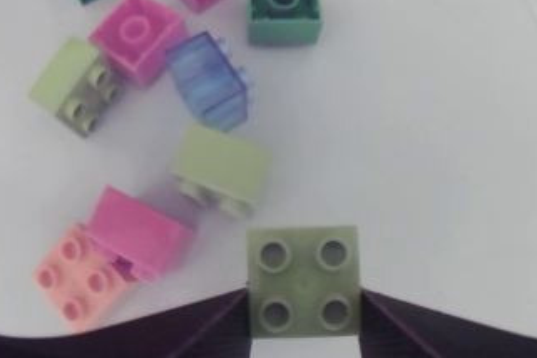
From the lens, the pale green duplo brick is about 0.10 metres away.
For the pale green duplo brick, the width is 0.03 metres.
